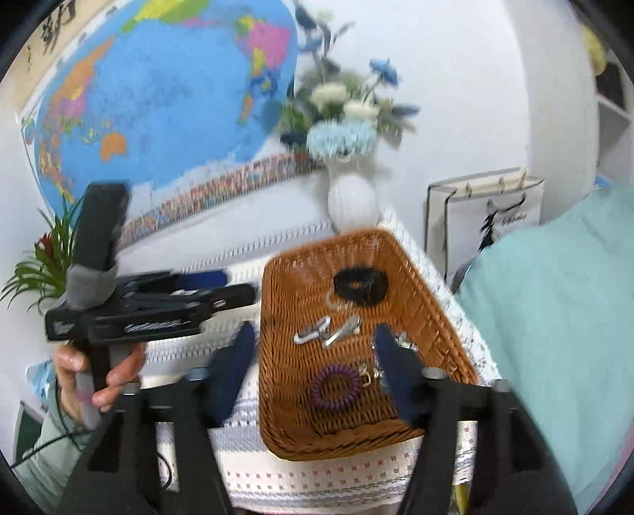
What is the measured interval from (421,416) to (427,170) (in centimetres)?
54.0

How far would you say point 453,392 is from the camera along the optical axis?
64 millimetres

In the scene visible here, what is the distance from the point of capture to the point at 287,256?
14.53 inches

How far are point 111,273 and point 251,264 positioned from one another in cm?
37.3

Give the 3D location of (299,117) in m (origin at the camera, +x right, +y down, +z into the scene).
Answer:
(-0.030, -0.255, 0.371)

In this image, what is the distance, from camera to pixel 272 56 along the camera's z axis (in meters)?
0.325

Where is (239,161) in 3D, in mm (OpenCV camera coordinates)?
(-156, -208, 446)

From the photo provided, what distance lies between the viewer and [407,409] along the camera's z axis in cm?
6.9

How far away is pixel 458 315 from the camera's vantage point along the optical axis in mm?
276

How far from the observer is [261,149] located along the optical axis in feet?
1.437

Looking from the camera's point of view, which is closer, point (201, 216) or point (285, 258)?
point (285, 258)

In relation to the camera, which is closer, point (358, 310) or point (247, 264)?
point (358, 310)

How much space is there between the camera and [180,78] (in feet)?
1.048

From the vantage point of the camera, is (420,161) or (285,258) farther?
(420,161)

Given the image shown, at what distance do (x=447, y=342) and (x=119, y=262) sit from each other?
2.609 feet

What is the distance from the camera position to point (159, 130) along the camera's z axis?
37.5cm

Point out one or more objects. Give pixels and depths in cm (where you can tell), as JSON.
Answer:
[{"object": "purple coil hair tie", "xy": [336, 387]}, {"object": "black band", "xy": [361, 284]}, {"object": "white paper bag", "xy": [476, 214], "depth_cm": 43.7}, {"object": "world map", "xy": [159, 91], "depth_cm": 32.5}, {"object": "potted plant", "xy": [44, 262]}, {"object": "brown wicker basket", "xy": [432, 301], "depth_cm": 23.7}]
